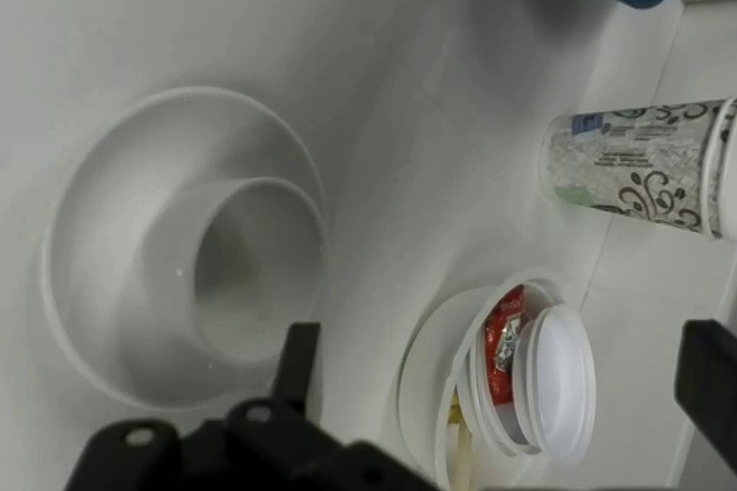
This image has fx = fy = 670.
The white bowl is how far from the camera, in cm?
~36.6 centimeters.

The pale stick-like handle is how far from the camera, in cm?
~36.2 centimeters.

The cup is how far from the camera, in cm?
~23.1 centimeters.

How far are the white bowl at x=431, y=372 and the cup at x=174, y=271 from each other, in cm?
~17.8 centimeters.

